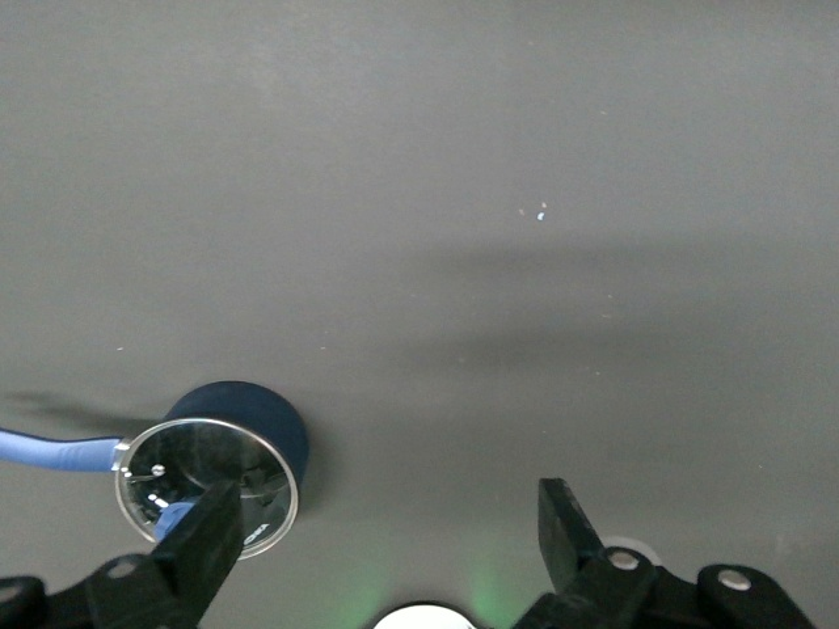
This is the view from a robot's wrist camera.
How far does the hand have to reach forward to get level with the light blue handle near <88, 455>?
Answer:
0.306m
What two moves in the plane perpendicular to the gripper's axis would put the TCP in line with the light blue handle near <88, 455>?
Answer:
left: 0.309m, down: 0.094m
